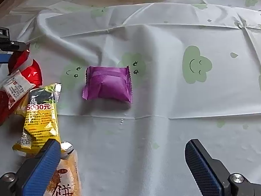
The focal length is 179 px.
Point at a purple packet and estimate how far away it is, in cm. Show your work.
Position in the image: (108, 84)
Edge pixels: (85, 84), (131, 84)
Size in pixels = 131 − 85 = 46 px
True size ≈ 6.1 cm
Depth = focal length × true size / size in pixels = 179 × 6.1 / 46 = 23.7 cm
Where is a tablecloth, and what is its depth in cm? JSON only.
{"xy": [211, 120], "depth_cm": 19.4}
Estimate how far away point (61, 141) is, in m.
0.216
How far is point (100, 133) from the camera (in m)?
0.215
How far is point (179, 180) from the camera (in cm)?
16.7
